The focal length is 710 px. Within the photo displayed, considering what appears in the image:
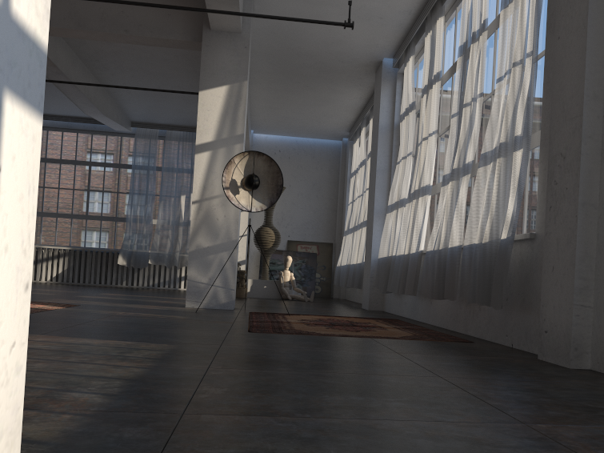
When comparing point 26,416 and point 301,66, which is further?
point 301,66

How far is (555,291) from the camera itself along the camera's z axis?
169 inches

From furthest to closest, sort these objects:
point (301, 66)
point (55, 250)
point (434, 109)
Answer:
point (55, 250) > point (301, 66) > point (434, 109)

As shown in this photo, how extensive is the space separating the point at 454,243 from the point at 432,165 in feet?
6.22

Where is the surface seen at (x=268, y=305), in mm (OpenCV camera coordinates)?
(-510, 1209, 10874)

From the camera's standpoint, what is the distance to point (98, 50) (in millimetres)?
12077

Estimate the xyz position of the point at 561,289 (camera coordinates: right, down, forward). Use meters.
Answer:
(1.59, 0.38, 4.22)

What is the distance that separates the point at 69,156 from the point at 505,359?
15.3 metres

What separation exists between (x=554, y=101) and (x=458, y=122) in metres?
2.69

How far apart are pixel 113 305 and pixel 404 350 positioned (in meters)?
4.81

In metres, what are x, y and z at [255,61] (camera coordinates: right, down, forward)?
(-0.75, -2.71, 11.94)

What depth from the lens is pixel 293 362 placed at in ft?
11.9

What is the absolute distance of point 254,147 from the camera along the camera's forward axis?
18.0m

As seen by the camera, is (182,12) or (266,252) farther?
(266,252)

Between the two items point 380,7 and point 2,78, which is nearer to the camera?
point 2,78

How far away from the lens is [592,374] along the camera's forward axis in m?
3.73

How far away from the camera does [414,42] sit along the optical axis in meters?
9.95

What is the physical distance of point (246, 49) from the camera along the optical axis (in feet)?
29.9

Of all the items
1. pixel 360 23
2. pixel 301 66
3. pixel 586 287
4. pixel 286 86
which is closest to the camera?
pixel 586 287

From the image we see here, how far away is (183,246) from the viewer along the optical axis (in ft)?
56.1

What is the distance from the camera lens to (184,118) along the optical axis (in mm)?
16809

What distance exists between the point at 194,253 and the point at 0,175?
25.9 feet

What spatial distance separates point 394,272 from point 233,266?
6.73 feet
